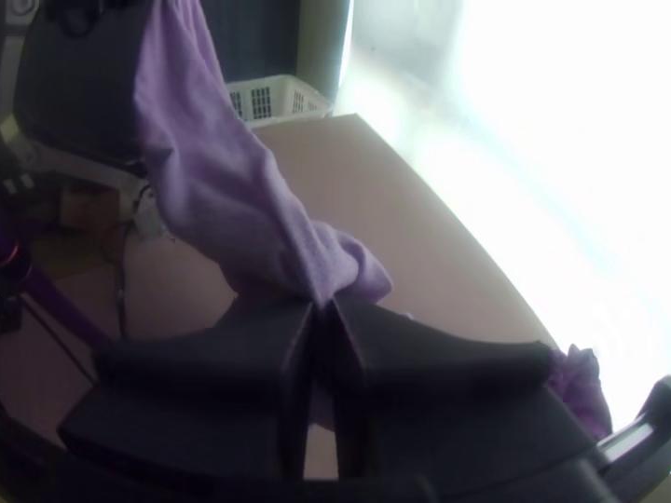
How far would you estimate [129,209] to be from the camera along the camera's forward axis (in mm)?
625

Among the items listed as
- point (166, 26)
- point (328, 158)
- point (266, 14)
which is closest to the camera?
point (166, 26)

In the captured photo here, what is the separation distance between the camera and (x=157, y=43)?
0.10 metres

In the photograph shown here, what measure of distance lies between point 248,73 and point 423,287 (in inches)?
63.10

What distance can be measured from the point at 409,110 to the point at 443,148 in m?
0.19

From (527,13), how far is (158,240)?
0.98 metres

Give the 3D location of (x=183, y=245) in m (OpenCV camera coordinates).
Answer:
(-0.311, -0.006, 0.606)

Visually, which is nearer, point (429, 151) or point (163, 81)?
point (163, 81)

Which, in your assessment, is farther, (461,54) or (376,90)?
(376,90)

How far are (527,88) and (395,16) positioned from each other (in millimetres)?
545

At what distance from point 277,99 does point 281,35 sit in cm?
59.2

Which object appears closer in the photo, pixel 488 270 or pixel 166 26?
pixel 166 26

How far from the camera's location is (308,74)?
1.53 meters

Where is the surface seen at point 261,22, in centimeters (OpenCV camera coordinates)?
(-39.6, -121.9, 136.6)

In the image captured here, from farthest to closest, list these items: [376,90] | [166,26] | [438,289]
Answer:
[376,90], [438,289], [166,26]

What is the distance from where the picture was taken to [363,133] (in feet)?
3.04

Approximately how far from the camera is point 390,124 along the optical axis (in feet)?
3.60

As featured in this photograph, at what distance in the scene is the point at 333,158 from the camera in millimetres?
829

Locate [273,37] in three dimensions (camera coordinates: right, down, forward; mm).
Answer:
(-340, -1171, 1457)

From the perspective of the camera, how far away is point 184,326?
1.659ft

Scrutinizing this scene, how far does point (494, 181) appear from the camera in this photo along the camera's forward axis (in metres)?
0.79

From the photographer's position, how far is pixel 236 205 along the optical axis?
0.356 feet

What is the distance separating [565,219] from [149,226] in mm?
947
